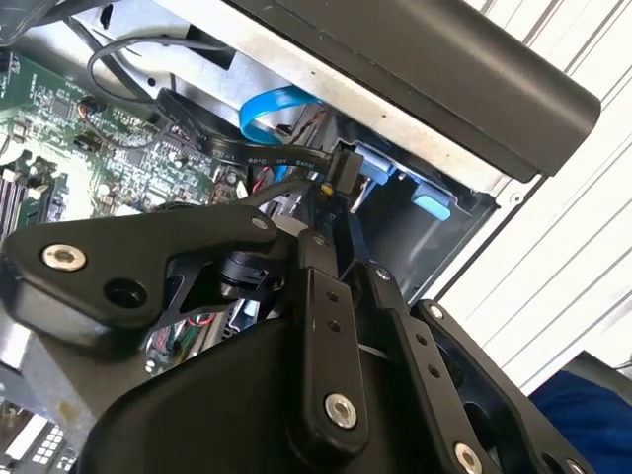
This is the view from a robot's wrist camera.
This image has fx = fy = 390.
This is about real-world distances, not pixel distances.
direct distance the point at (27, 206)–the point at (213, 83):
205 millimetres
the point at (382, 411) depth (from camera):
79 millimetres
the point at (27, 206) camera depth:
299 millimetres
